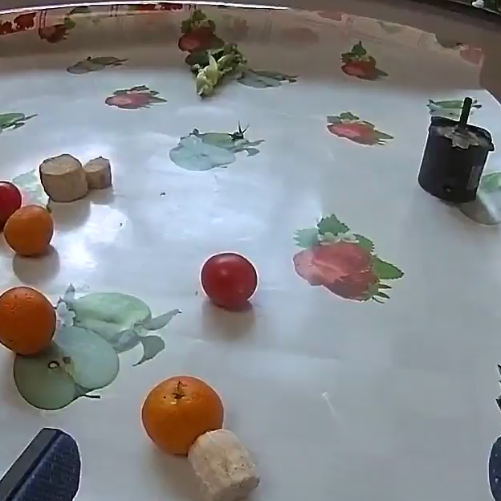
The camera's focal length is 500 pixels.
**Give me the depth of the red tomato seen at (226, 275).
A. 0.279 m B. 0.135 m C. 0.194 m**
A

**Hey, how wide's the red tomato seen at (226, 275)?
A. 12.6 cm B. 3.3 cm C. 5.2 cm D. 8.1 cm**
B

